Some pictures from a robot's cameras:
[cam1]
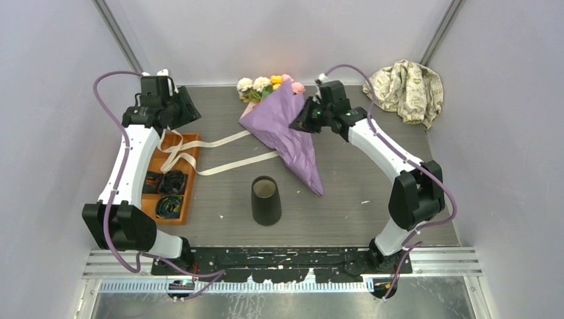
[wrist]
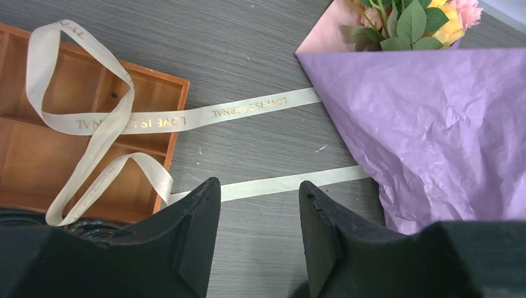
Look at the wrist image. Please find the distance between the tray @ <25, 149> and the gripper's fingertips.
30.7 cm.

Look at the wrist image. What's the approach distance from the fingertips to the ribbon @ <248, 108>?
20.9 cm.

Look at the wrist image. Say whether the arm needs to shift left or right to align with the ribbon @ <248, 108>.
Left.

